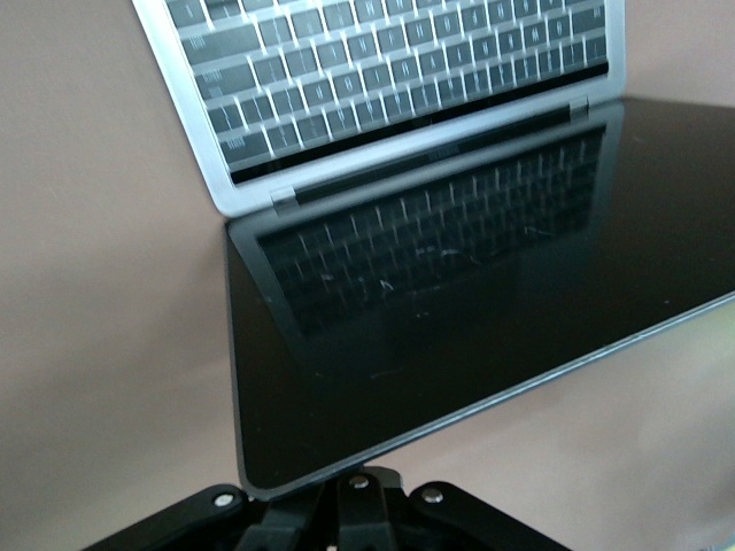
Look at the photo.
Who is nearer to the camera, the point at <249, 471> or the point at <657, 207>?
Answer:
the point at <249, 471>
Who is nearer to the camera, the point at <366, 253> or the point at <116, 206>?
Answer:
the point at <366, 253>
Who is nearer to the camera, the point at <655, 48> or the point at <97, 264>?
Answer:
the point at <97, 264>
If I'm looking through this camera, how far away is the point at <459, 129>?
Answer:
11.8 inches.
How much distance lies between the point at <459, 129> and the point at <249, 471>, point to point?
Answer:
Estimated: 10.0 inches.
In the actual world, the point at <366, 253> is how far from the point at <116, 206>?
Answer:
Close to 6.4 inches.
